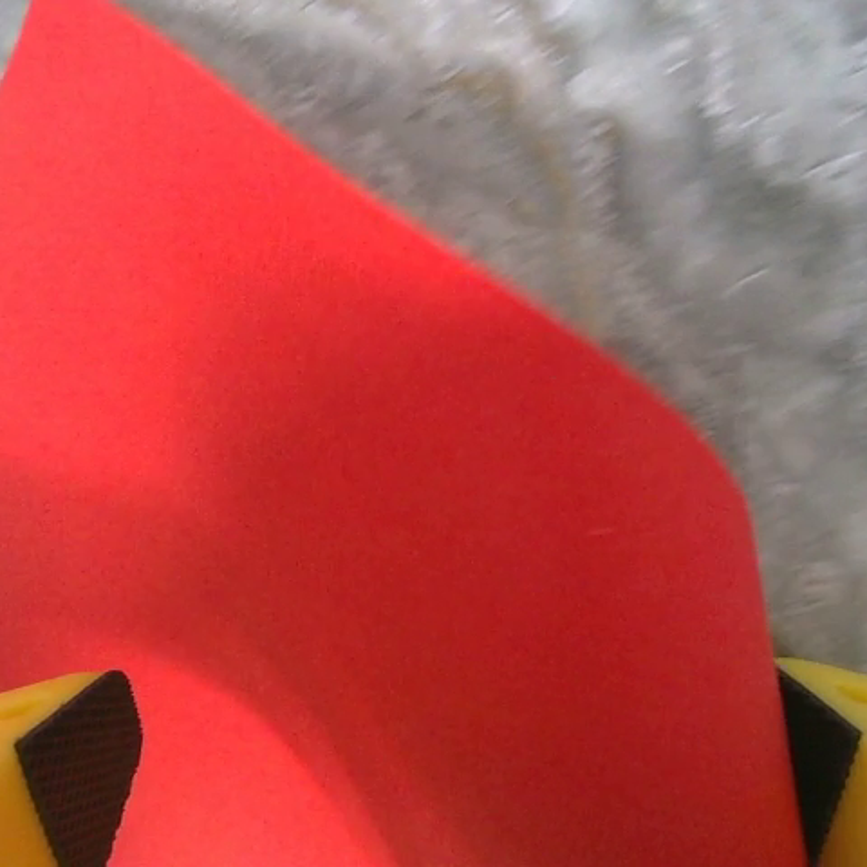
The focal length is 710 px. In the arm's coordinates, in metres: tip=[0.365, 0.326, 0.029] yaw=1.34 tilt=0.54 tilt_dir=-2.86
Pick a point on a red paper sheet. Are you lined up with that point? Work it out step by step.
Red paper sheet: at (199, 432)
Spot straight below the gripper: (459, 673)
Error right in the image ≈ -0.043 m
Error up in the image ≈ 0.036 m
Image right, in the arm's axes = (cos(yaw), sin(yaw)) = (cos(1.34), sin(1.34)) = (0.229, 0.973)
Image up, in the arm's axes = (-sin(yaw), cos(yaw)) = (-0.973, 0.229)
Move = error right × image right + error up × image up = -0.043 × (0.229, 0.973) + 0.036 × (-0.973, 0.229) = (-0.045, -0.034) m
Goal = tip + move = (0.365, 0.326) + (-0.045, -0.034) = (0.320, 0.292) m
Distance to move = √((-0.045)² + (-0.034)²) = 0.056 m
Lined up (within 0.02 m)? 0.056 ≥ 0.02, so no
